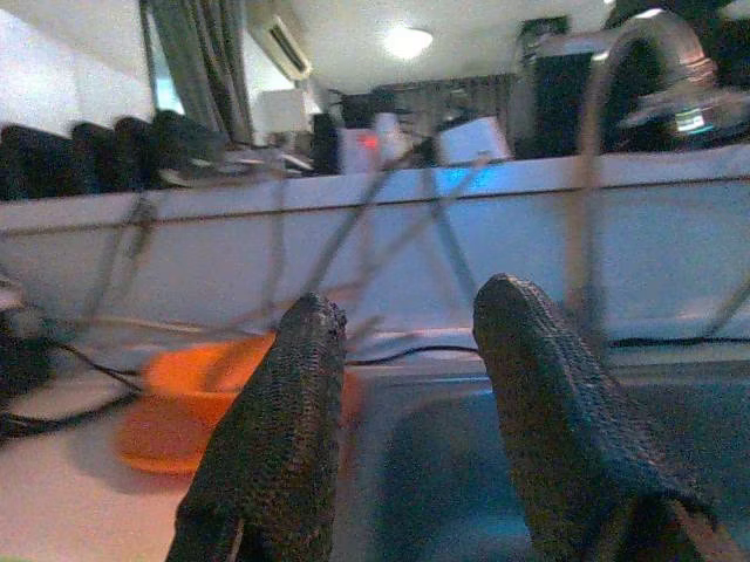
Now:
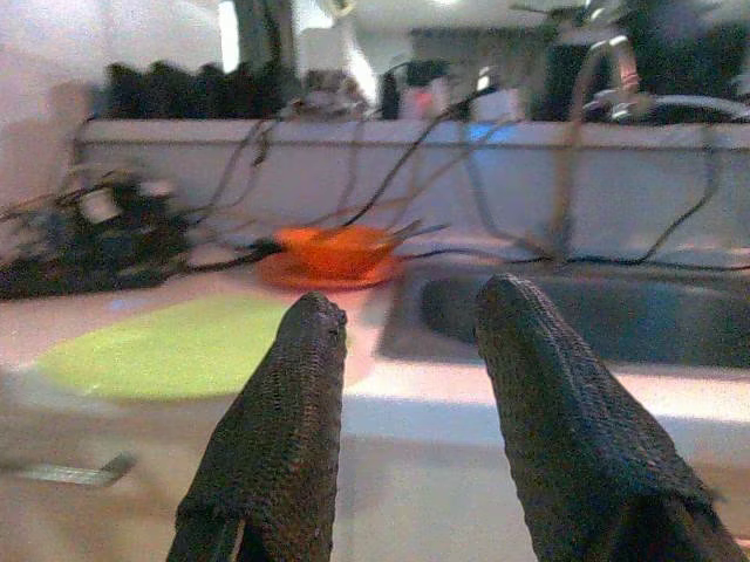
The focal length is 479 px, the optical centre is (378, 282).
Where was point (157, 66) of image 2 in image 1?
[9, 129]
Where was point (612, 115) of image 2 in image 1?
[677, 129]
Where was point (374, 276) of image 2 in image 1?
hidden
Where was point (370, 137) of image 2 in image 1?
[300, 201]
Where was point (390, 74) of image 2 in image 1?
[325, 117]
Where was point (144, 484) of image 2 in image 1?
out of view
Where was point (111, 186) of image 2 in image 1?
out of view
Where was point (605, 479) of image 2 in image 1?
on the gripper
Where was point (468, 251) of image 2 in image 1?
[454, 348]
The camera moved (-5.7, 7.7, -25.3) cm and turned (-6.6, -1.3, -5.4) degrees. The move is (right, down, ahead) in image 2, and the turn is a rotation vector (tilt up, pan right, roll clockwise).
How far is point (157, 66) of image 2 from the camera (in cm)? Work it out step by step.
Same point in image 1: (9, 129)
Lens distortion: small
Corrected for the turn = (9, 129) rotated by (6.6, 1.3, 5.4) degrees = (28, 33)
Disparity in x = 28 - 157 = -129 px
Pixels from centre = 28 - 378 = -350 px
Depth = (focal length * move right - pixels from centre * move ahead) / disparity = (479 * (-5.7) - (-350) * (-25.3)) / (-129) = (-2730.3 - 8855) / (-129) = -11585.3 / (-129) = 89.8 cm
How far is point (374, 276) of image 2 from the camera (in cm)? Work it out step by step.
Same point in image 1: hidden, so can't triangulate
Estimated depth ≈ 68.0 cm
